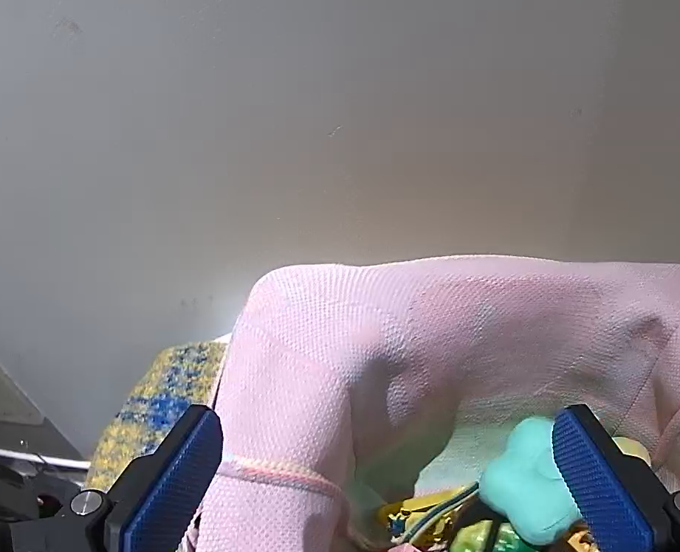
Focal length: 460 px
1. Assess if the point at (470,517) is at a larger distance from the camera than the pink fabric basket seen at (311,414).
Yep.
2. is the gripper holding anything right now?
doesn't look like it, the fingers are wide open
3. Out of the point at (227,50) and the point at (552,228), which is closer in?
The point at (227,50).
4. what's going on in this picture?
a gripper with two blue-padded fingers is over a soft pink fabric basket with a teal, rounded item and some colourful things inside, next to a plain grey wall.
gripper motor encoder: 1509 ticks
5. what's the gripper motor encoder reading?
the gripper motor encoder reads 1509 ticks.
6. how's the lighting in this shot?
bright on the basket, dimmer on the wall
